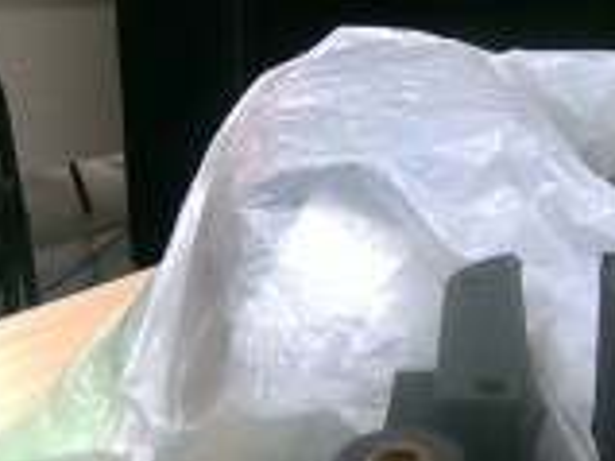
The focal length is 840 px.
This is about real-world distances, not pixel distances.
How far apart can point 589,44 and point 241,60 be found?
689 mm

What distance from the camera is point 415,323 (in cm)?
14.1

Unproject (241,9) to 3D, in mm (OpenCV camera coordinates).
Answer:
(-112, -409, 1646)

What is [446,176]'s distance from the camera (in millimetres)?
172

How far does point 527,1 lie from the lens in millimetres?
1366

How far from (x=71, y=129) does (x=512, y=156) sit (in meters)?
1.77

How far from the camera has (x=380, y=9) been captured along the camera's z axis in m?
1.58

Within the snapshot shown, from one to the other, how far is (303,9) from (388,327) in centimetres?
160.2

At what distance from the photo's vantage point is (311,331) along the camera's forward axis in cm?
14.9

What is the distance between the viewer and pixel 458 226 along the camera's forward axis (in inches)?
6.26

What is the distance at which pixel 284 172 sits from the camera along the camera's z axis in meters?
0.18

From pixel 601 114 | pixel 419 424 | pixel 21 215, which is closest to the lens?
pixel 419 424

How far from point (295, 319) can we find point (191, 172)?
5.300ft

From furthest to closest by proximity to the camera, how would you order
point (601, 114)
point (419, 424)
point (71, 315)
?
point (71, 315) > point (601, 114) > point (419, 424)

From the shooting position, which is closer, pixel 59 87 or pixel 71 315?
pixel 71 315

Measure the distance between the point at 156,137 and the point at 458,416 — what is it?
1631 mm

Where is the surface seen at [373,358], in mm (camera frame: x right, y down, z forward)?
(11, 21, 138)

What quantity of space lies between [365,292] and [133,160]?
1551 millimetres

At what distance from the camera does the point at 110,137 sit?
1.93m

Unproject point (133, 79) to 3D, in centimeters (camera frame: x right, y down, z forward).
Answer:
(-29.5, -26.5, 159.5)

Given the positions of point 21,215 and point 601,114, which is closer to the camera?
point 601,114

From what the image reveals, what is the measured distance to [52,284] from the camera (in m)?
1.99

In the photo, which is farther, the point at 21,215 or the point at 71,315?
the point at 21,215
